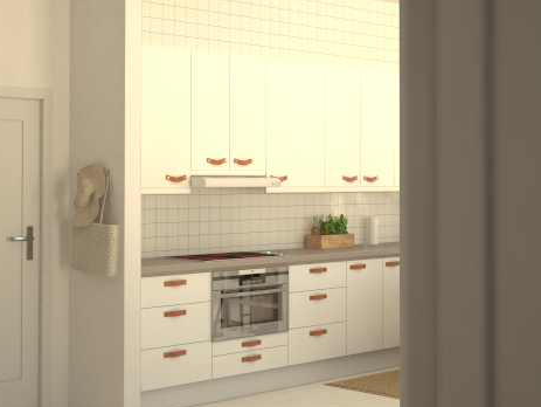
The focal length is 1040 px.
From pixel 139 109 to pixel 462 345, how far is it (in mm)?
5219

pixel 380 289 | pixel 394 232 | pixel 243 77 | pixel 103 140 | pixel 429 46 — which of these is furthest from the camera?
pixel 394 232

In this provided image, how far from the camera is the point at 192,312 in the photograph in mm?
6679

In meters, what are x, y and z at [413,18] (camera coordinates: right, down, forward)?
(0.19, -0.24, 1.34)

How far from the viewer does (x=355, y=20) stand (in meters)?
8.03

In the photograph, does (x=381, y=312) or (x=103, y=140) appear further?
(x=381, y=312)

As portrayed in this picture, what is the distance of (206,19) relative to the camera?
701 centimetres

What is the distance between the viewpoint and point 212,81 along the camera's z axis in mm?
7045

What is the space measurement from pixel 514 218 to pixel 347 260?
21.5 ft

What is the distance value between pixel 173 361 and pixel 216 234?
1.24 m

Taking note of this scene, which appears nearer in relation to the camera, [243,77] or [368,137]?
[243,77]

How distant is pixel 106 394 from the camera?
21.0 ft

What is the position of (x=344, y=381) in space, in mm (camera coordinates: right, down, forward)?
(532, 1280, 7502)

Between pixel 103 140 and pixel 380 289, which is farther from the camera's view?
pixel 380 289

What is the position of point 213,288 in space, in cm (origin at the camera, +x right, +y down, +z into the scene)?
(-37, 55, 677)

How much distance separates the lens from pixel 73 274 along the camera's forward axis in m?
6.67

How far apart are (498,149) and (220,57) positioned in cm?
602

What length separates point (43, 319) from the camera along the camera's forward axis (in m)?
6.58

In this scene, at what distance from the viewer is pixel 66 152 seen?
6.67 m

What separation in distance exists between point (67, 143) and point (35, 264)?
2.60 ft

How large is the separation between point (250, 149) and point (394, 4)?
6.51 ft

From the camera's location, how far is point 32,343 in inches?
259

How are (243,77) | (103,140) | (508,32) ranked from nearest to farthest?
(508,32), (103,140), (243,77)
